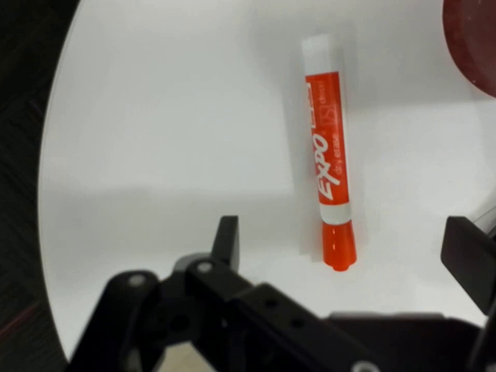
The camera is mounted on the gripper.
est. length of the red cap	1.1in
width of the red cap	0.7in
the marker measured width	0.6in
measured distance the marker seen at (329, 150) to the tabletop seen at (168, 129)	3.3in
